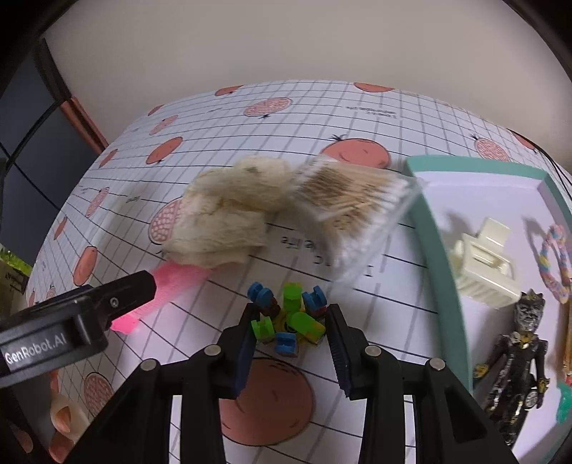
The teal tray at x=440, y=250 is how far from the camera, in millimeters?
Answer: Around 106 mm
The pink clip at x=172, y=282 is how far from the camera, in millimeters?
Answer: Around 137 mm
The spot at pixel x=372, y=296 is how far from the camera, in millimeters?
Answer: Around 129 mm
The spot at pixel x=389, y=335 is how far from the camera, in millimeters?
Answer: Around 116 mm
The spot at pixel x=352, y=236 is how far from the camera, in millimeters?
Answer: Around 119 mm
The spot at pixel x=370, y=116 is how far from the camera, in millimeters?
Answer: Around 221 mm
